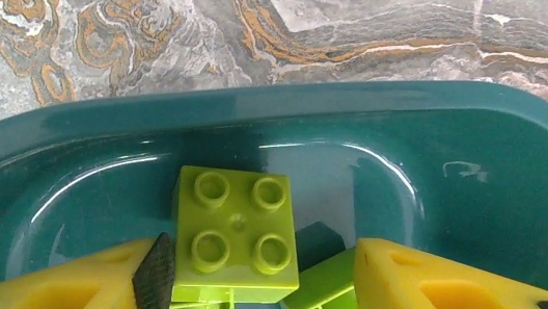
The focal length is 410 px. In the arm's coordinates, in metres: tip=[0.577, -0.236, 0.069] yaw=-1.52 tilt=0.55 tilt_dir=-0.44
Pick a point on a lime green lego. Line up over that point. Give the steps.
Lime green lego: at (235, 221)
Where the gripper would land: (246, 244)
Error right in the picture: about -0.003 m
Error up in the picture: about 0.006 m
Picture right, in the arm's axes = (cos(yaw), sin(yaw)) = (cos(-1.52), sin(-1.52)) = (0.051, -0.999)
Picture up, in the arm's axes = (-sin(yaw), cos(yaw)) = (0.999, 0.051)
Move = error right * picture right + error up * picture up = -0.003 * (0.051, -0.999) + 0.006 * (0.999, 0.051) = (0.006, 0.003) m
New position = tip + move = (0.577, -0.236) + (0.006, 0.003) = (0.583, -0.233) m
Length of the move = sqrt(0.006^2 + 0.003^2) = 0.007 m
Lined up before the move (within 0.02 m)? 0.007 < 0.02, so yes
